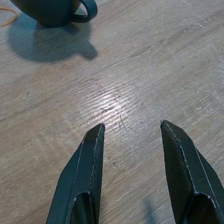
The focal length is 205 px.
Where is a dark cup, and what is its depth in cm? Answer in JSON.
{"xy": [48, 0], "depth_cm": 18.9}
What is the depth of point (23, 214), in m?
0.148
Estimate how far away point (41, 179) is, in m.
0.159
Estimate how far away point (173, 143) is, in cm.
8.5
